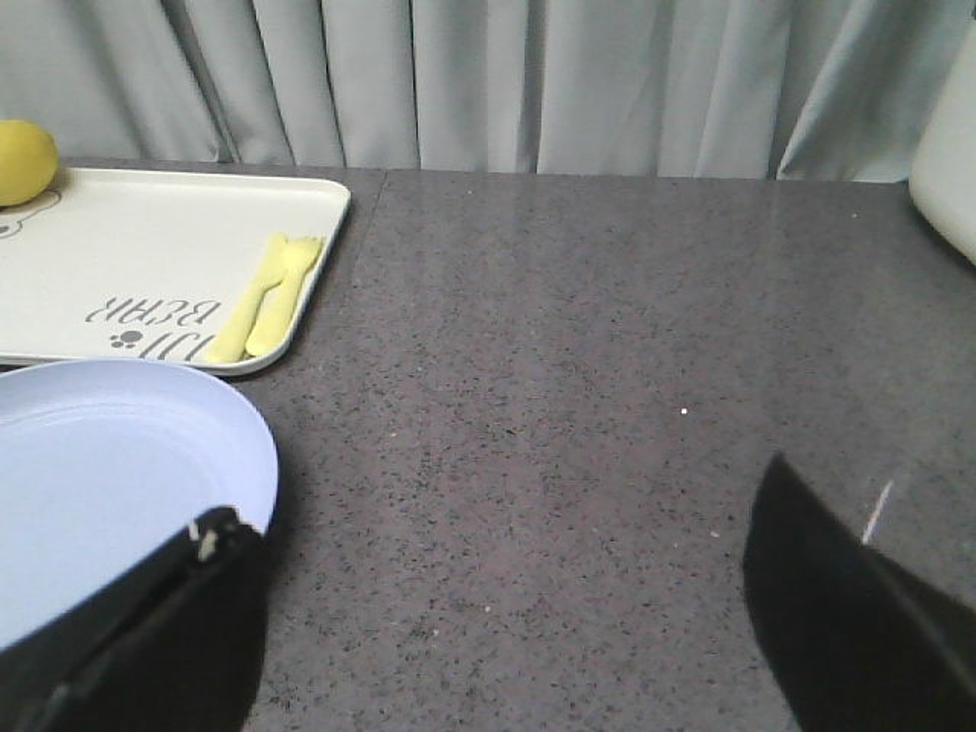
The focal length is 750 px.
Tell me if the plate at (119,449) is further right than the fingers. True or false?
false
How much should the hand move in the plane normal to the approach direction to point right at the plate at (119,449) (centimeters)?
left: 20cm; down: 13cm
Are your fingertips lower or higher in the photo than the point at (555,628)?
higher
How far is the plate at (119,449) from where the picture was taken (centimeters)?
roughly 41cm
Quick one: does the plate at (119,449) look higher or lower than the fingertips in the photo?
higher
